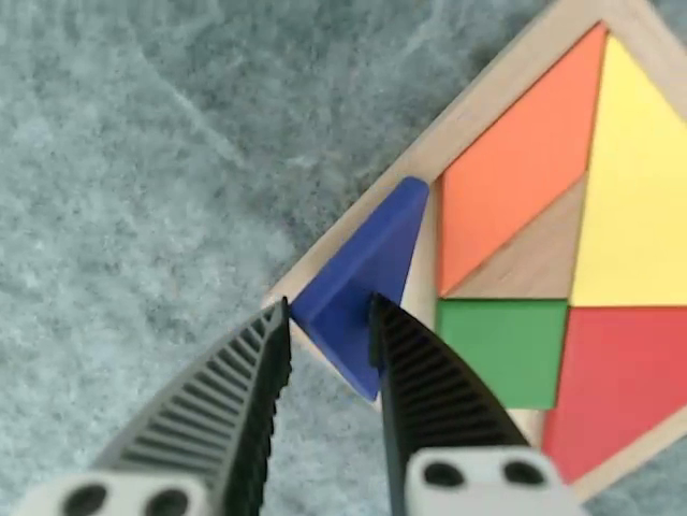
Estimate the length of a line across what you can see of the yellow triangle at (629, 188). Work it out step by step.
Real size ≈ 6.3 cm
Opposite edges: (629, 55), (629, 305)
Apparent size = 305 - 55 = 250 px
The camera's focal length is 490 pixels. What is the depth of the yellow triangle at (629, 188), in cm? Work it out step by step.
Depth = focal length * real size / apparent size = 490 * 6.3 / 250 = 12.3 cm
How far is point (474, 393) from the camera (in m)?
0.09
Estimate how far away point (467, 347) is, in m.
0.14
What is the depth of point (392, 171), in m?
0.12
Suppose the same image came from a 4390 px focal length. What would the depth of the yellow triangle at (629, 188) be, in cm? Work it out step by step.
Depth = focal length * real size / apparent size = 4390 * 6.3 / 250 = 110.6 cm
